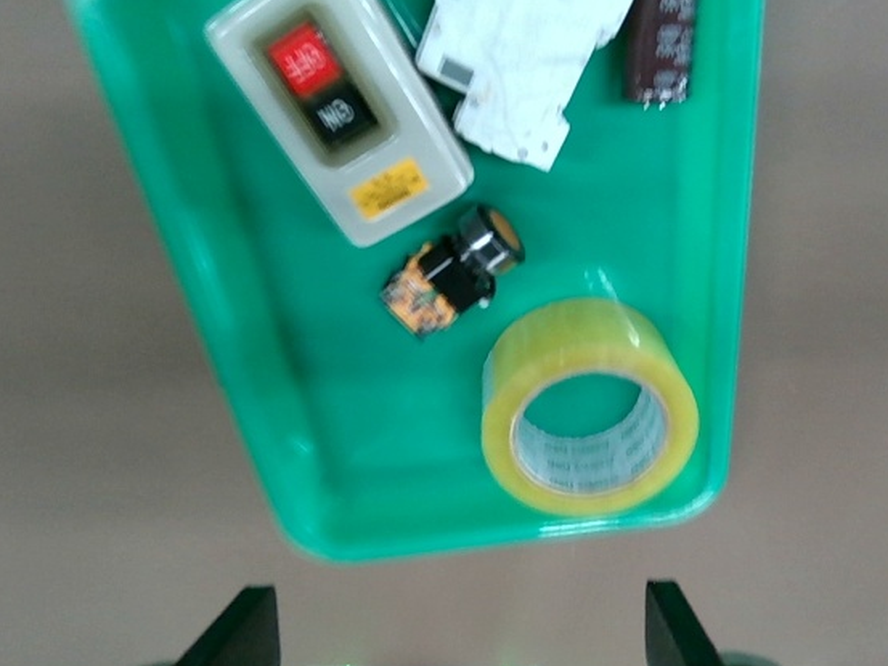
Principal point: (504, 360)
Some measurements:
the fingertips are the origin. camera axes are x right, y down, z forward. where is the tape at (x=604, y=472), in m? (0.067, 0.001, 0.187)
